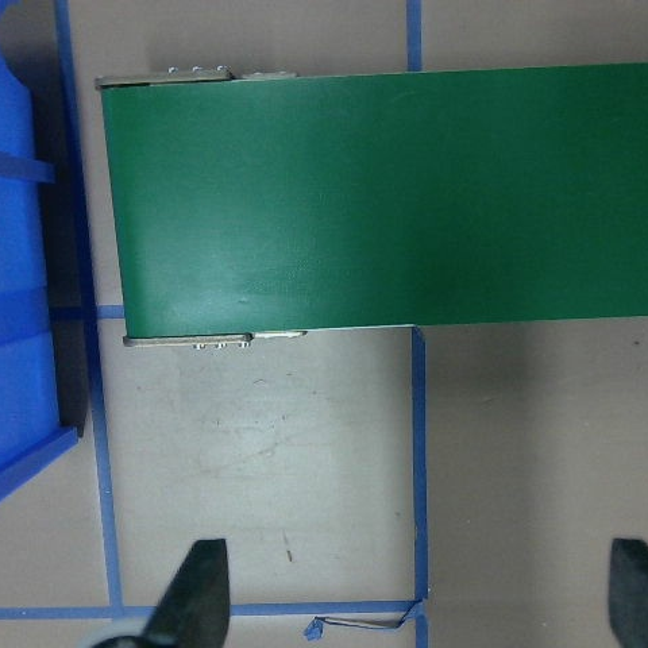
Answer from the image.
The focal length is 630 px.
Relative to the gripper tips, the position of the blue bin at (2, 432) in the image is higher.
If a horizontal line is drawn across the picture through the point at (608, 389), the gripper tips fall below it.
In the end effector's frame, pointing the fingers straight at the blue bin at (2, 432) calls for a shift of 248mm left and 35mm down.
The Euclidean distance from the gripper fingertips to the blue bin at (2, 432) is 336mm.
